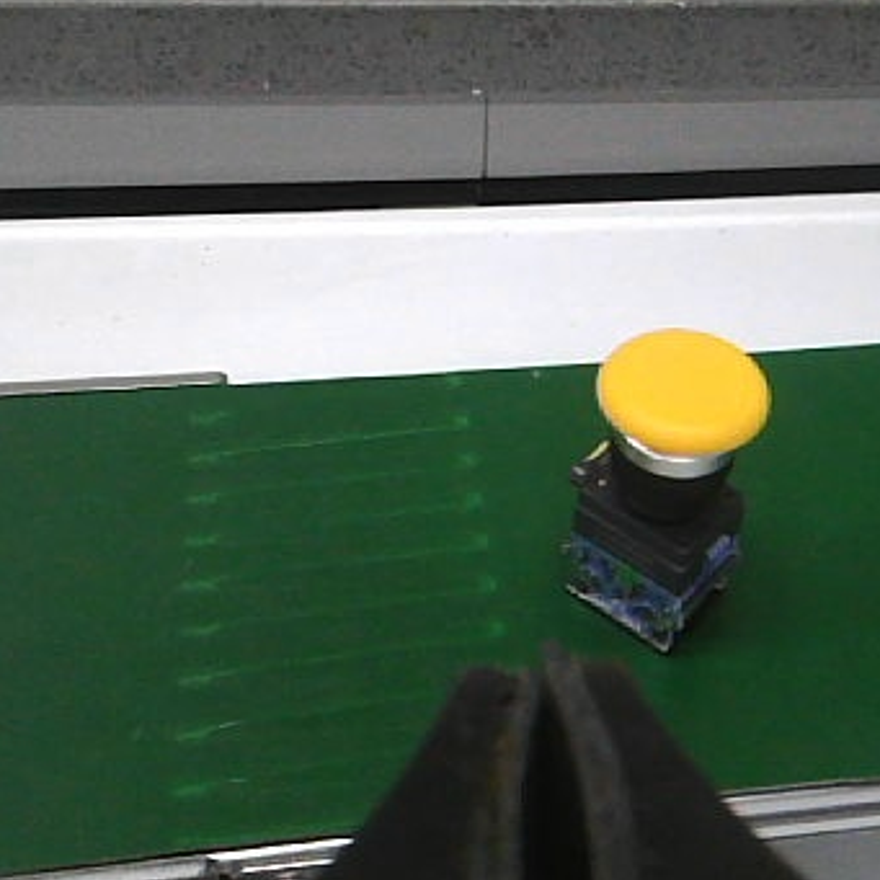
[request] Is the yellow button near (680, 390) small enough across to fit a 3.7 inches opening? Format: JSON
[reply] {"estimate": true}
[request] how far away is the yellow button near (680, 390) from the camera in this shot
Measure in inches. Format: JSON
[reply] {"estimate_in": 11.3}
